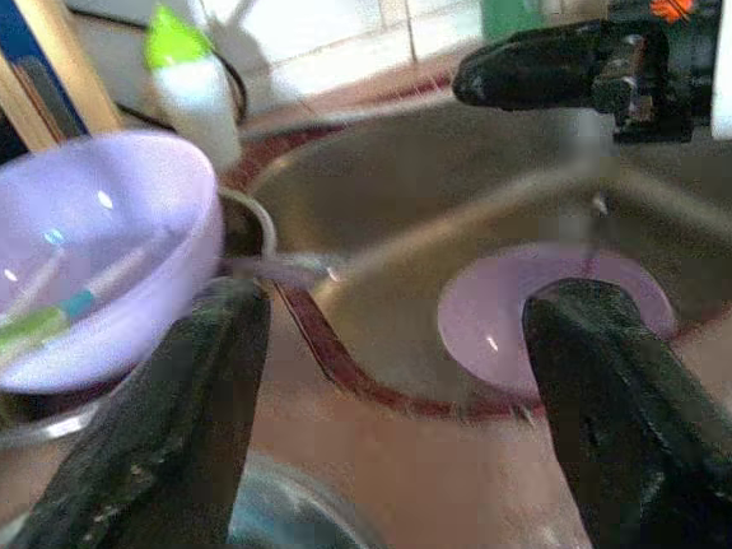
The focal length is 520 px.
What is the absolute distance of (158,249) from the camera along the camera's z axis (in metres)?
0.25

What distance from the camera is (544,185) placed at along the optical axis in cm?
53.9

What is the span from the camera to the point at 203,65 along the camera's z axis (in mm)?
355

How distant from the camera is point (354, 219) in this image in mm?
465

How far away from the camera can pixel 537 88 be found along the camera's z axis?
22.6 centimetres

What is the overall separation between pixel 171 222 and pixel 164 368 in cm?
21.4

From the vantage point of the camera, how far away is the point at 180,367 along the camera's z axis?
0.07 m

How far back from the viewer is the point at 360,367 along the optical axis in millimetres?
230

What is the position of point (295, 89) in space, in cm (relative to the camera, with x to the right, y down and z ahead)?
(-6.8, -17.8, 49.4)

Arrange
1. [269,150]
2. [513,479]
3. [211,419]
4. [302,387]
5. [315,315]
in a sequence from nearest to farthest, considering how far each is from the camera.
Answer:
1. [211,419]
2. [513,479]
3. [302,387]
4. [315,315]
5. [269,150]

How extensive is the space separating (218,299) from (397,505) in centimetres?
11.8

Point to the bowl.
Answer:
(61,252)

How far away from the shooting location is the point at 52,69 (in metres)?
0.27

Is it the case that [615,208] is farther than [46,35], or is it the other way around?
[615,208]

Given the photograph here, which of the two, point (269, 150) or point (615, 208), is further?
point (615, 208)

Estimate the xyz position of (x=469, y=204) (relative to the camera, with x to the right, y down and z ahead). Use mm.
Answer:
(103, -70, 518)

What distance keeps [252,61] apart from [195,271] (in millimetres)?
316

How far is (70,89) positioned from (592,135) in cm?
46.8

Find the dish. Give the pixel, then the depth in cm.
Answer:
[488, 310], 39.5 cm
